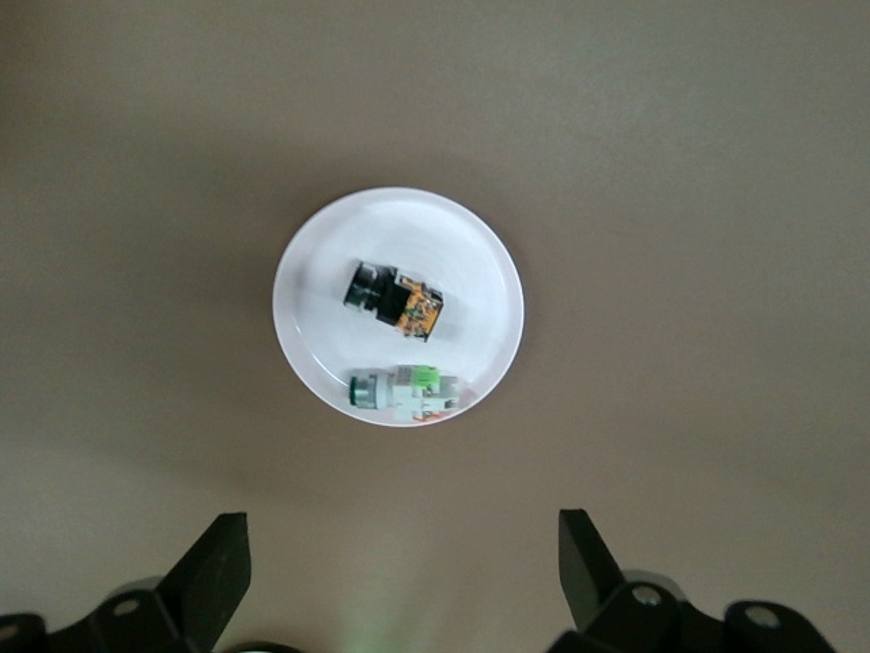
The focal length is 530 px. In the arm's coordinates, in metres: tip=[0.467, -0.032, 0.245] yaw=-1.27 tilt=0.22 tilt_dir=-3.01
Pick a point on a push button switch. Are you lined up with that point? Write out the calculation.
Push button switch: at (405, 392)
Where the gripper would land: (431, 308)
Gap right in the picture ≈ -0.020 m
Gap up in the picture ≈ -0.065 m
Picture right, in the arm's axes = (cos(yaw), sin(yaw)) = (cos(-1.27), sin(-1.27)) = (0.296, -0.955)
Picture up, in the arm's axes = (-sin(yaw), cos(yaw)) = (0.955, 0.296)
Move = gap right × picture right + gap up × picture up = -0.020 × (0.296, -0.955) + (-0.065) × (0.955, 0.296) = (-0.068, 0.000) m
Goal = tip + move = (0.467, -0.032) + (-0.068, 0.000) = (0.399, -0.032) m
Length of the move = √((-0.068)² + 0.000²) = 0.068 m
Lined up (within 0.02 m)? 0.068 ≥ 0.02, so no
